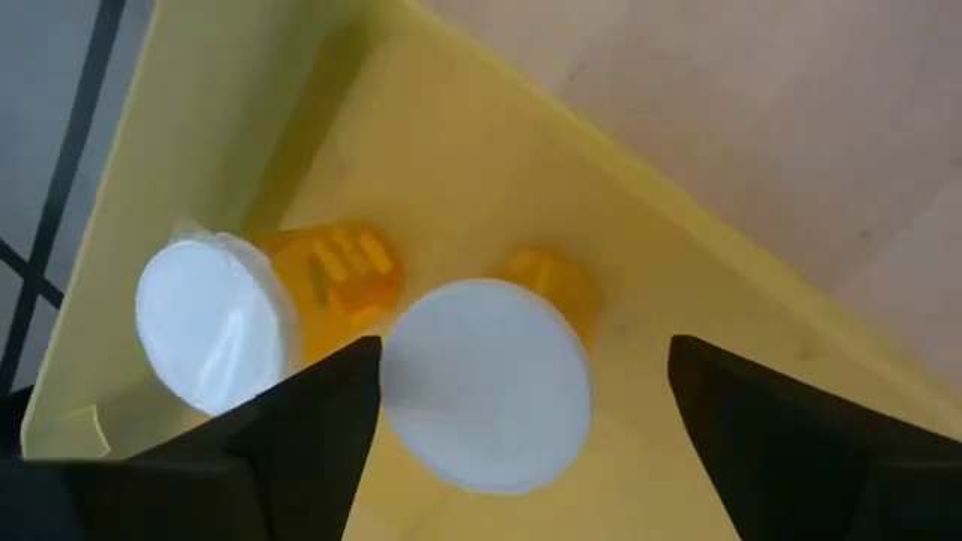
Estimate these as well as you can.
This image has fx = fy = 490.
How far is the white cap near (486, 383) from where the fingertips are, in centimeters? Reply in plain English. The straight-line distance between the gripper tips and the white cap near (486, 383) is 1.9cm.
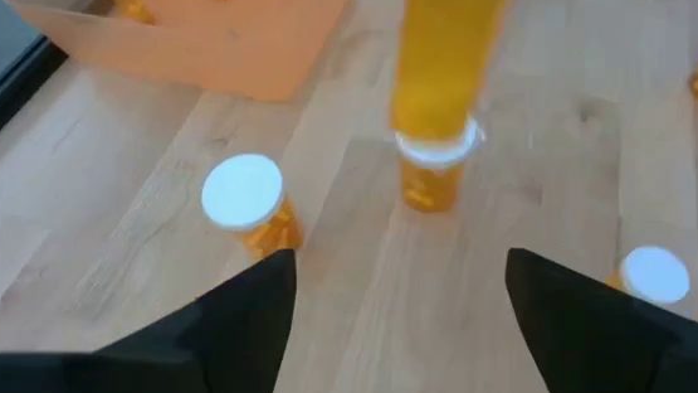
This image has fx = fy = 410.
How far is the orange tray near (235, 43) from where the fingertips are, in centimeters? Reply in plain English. The straight-line distance between the gripper tips and the orange tray near (235, 43) is 23.7cm.
